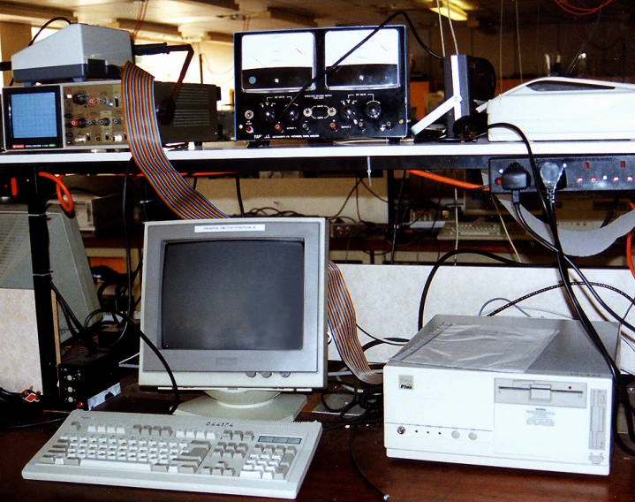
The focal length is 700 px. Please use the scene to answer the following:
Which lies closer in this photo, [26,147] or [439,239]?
[26,147]

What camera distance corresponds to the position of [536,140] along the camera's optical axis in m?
1.22

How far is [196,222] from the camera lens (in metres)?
1.39

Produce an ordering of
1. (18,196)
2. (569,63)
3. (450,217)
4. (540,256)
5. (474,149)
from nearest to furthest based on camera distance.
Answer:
(474,149) → (18,196) → (540,256) → (450,217) → (569,63)

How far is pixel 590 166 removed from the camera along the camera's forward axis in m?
1.17

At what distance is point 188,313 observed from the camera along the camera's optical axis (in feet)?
4.57

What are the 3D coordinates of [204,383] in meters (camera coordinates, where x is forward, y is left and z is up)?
(1.35, 0.22, -0.26)

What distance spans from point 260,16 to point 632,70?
16.9 ft

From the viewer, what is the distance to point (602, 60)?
4.02 meters

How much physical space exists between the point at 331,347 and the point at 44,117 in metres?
0.83

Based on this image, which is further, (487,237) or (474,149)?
(487,237)

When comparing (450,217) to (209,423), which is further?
(450,217)

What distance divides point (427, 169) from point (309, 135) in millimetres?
240

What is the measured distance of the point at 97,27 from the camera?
4.95ft

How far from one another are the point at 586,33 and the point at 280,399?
3823mm

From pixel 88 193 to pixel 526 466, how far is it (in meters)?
3.02

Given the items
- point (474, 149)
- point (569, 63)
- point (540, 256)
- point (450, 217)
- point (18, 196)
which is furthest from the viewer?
point (569, 63)

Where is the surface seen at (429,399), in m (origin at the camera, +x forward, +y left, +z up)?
(1.10, -0.18, -0.23)

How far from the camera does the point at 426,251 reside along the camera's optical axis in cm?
312

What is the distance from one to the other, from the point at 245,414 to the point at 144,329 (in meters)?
0.27

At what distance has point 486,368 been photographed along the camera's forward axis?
108cm

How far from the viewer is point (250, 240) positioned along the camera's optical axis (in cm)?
138

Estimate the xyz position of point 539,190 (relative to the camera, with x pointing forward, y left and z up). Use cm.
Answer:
(116, -37, 10)
